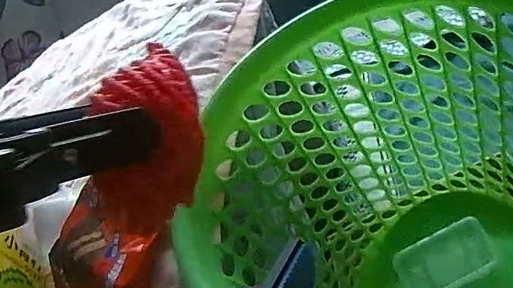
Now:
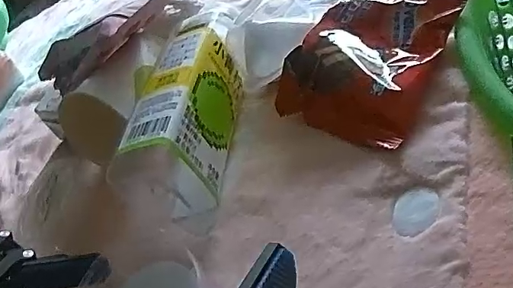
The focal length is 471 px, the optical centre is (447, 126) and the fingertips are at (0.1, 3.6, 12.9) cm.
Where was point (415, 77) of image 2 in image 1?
[137, 268]
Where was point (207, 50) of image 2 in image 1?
out of view
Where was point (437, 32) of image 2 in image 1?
[157, 211]
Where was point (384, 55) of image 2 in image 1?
[120, 241]
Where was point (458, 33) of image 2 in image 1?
[173, 212]
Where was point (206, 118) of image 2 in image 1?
out of view
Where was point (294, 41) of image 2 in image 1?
[57, 232]
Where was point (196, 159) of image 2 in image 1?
out of view
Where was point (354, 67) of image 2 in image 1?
[95, 259]
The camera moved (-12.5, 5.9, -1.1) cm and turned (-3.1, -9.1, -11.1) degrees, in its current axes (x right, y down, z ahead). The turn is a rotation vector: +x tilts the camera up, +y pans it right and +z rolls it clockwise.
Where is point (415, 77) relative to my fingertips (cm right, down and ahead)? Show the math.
Same point in image 1: (137, 268)
Lens distortion: too large to triangulate
Depth by eye: about 24.1 cm
Right of the camera = (x - centre x) * depth / focal length = (415 - 447) * 24.1 / 471 = -1.6 cm
Down from the camera = (y - centre y) * depth / focal length = (77 - 126) * 24.1 / 471 = -2.5 cm
From the fingertips = (right, down, depth) - fingertips = (-1.6, -2.5, 24.1) - (0.1, 3.6, 12.9) = (-1.7, -6.1, 11.2) cm
Would the fingertips close on that exact spot? no
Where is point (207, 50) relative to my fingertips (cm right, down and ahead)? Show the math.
Same point in image 1: out of view, so can't triangulate
Depth by eye: about 24.9 cm
Right of the camera: about -14.2 cm
Down from the camera: about -4.4 cm
From the fingertips = (right, down, depth) - fingertips = (-14.2, -4.4, 24.9) - (0.1, 3.6, 12.9) = (-14.3, -8.0, 12.0) cm
Would the fingertips close on that exact spot? no
